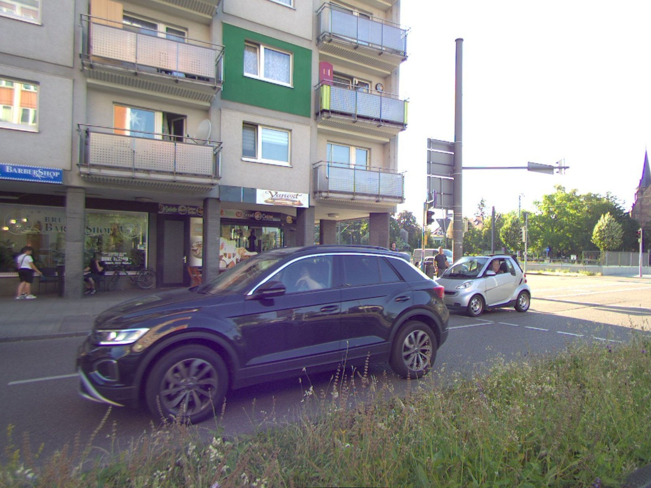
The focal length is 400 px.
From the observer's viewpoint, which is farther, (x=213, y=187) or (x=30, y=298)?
(x=213, y=187)

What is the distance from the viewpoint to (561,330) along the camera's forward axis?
7501mm

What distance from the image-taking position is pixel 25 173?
11.0 metres

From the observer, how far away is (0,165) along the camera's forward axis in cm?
1079

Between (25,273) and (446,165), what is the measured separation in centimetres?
1700

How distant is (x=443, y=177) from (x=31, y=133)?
52.5 ft

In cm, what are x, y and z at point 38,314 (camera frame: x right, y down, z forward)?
(-623, 147, 906)

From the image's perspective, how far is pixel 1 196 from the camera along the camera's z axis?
42.8 ft

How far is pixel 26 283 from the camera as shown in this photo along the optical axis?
11837 mm

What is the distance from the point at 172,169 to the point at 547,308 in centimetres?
1136

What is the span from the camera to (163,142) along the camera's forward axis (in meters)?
12.0

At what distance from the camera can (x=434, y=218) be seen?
19108mm

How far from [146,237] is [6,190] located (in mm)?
4200

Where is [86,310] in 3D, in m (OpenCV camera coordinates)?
(-5.49, 1.46, 9.54)

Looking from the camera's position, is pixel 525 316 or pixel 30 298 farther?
pixel 30 298

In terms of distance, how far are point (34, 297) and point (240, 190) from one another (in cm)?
649

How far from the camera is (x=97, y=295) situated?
38.7 feet

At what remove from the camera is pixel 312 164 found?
49.6 ft

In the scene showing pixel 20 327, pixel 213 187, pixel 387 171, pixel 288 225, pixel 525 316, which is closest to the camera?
pixel 20 327

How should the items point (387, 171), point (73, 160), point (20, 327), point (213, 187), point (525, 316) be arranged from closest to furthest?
1. point (20, 327)
2. point (525, 316)
3. point (73, 160)
4. point (213, 187)
5. point (387, 171)

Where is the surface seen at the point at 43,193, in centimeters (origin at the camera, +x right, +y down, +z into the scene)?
(-915, -159, 1357)

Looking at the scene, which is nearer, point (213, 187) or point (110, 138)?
point (110, 138)

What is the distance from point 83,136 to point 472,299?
39.1ft
